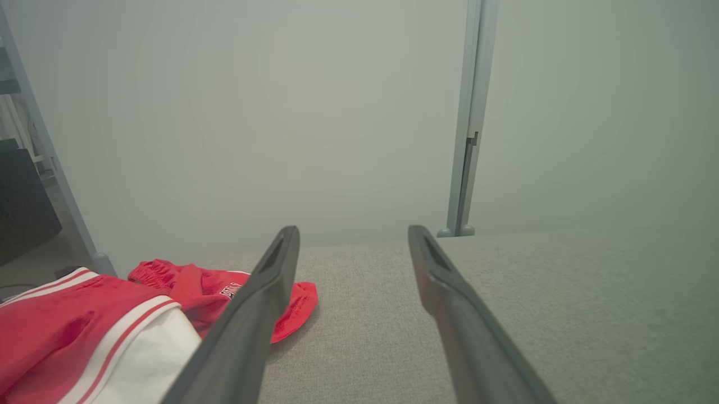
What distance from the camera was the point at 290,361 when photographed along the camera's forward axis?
24.7 cm

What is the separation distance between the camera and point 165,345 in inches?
7.59

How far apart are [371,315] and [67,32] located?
2.714ft

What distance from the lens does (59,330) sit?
169 mm

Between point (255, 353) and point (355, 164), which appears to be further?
point (355, 164)

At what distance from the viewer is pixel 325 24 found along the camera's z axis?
0.570 m

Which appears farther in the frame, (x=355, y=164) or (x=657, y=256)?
(x=355, y=164)

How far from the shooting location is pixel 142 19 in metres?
0.535

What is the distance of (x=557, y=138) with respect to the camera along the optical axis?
708mm

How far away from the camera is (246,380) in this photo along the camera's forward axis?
6.1 centimetres

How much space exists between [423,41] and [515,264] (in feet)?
1.661

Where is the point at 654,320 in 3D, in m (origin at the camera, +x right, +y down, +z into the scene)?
(0.303, 0.109, 0.267)

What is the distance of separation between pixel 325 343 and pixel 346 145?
50.2cm

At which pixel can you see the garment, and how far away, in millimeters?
[84,331], 174 millimeters

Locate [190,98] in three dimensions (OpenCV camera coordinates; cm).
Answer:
(-37.9, -26.1, 60.2)

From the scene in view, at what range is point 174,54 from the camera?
1.856ft

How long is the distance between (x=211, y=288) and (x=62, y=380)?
12.6 cm

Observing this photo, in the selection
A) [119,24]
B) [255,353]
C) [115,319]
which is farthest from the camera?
[119,24]
